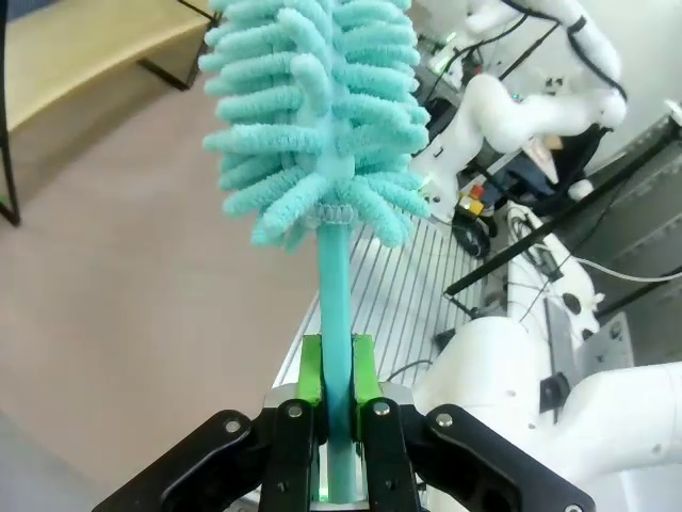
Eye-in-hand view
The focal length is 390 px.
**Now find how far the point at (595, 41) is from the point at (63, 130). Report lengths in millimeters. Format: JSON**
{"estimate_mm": 1071}

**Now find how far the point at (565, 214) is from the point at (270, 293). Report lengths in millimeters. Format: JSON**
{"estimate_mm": 529}

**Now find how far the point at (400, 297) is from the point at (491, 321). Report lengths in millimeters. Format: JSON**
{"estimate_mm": 494}

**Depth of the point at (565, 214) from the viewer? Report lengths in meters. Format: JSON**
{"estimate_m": 0.617}

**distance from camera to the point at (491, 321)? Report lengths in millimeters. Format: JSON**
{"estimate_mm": 411}

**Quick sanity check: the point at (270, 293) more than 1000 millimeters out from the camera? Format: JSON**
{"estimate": false}

